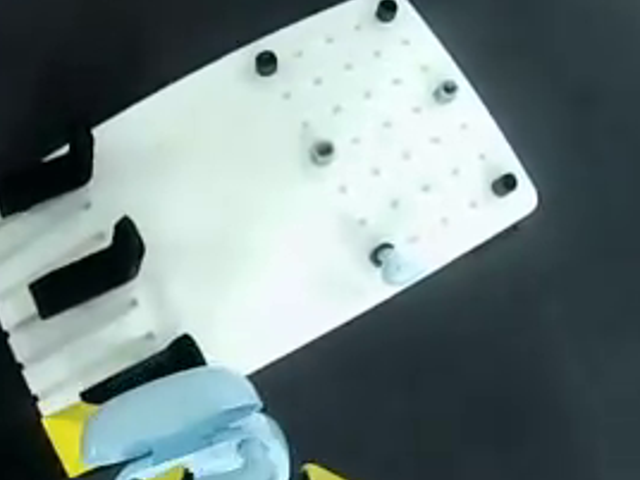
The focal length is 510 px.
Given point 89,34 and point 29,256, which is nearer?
point 29,256

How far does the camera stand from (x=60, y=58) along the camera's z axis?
0.273 m

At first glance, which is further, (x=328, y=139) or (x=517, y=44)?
(x=517, y=44)

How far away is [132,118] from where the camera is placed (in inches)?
10.35

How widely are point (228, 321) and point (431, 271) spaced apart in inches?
4.19

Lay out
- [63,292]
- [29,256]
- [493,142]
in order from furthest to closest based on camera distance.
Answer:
[493,142], [29,256], [63,292]

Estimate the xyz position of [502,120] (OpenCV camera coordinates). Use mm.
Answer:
(108, -71, 280)

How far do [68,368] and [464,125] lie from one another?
253mm

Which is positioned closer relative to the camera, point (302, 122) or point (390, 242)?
point (390, 242)

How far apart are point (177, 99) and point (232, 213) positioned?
0.074 meters

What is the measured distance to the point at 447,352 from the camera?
25.5cm

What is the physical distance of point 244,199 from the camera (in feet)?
0.845

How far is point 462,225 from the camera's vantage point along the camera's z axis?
0.262 meters

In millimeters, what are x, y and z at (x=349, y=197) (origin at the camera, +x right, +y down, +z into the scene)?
(15, -22, 261)

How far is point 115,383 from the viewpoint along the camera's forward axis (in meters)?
0.216

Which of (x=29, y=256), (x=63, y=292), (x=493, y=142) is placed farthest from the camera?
(x=493, y=142)

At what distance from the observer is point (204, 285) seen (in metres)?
0.249

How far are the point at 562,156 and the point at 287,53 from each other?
0.563ft

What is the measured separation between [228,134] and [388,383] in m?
0.154

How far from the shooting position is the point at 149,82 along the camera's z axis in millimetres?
272

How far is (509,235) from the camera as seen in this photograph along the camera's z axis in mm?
268

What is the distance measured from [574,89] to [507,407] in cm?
20.0

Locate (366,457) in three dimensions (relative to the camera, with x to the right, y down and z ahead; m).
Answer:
(0.026, 0.111, 0.243)
